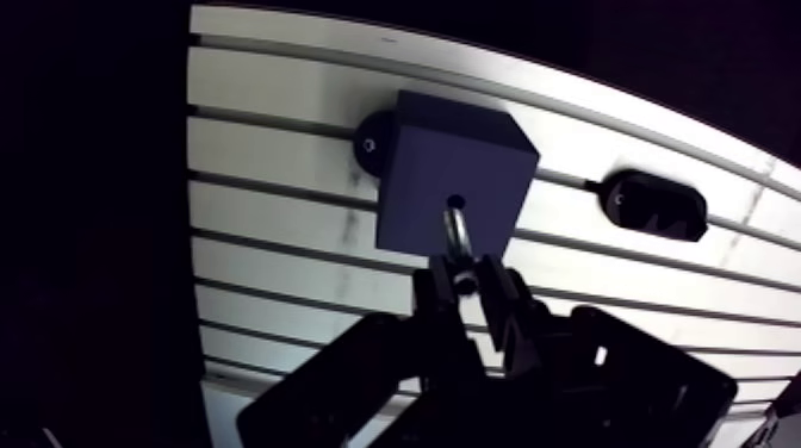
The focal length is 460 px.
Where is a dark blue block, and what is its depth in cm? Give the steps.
Position in the image: (454, 167)
Edges: (386, 168), (525, 196)
Size in pixels = √((525 − 386)² + (196 − 168)²) = 142 px
Real size ≈ 7.6 cm
Depth = focal length × real size ÷ size in pixels = 460 × 7.6 ÷ 142 = 24.6 cm
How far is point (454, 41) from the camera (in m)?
0.263
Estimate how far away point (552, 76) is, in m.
0.270
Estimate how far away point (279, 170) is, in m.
0.312
